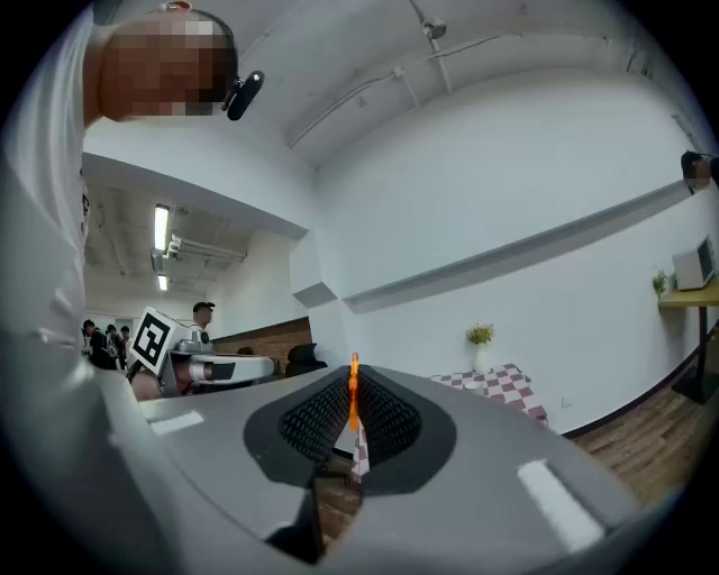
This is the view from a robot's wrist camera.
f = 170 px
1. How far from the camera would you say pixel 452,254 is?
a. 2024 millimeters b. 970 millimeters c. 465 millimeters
b.
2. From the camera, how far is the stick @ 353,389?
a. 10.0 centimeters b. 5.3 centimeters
a.
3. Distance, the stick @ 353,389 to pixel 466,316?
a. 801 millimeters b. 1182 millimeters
b.
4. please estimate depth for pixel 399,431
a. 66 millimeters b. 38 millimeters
a.
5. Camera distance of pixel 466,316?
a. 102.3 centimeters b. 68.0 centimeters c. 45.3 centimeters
a.
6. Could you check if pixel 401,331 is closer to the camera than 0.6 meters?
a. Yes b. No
b.
